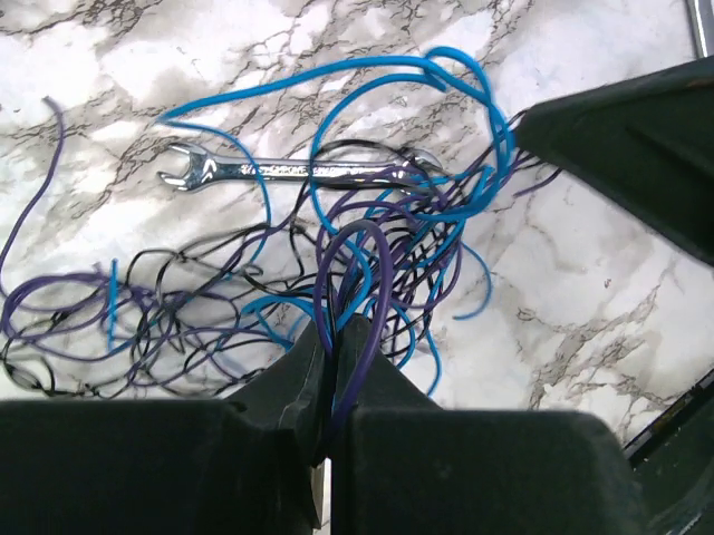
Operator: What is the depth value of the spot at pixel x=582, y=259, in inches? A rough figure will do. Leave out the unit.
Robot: 11
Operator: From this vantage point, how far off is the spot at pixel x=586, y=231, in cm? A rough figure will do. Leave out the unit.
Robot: 29
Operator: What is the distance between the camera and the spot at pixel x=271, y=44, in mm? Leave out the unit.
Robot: 229
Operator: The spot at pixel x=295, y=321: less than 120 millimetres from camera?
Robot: Nope
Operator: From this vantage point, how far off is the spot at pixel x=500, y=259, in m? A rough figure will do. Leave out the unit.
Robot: 0.27
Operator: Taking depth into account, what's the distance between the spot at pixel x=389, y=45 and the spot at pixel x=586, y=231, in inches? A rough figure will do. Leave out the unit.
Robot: 7
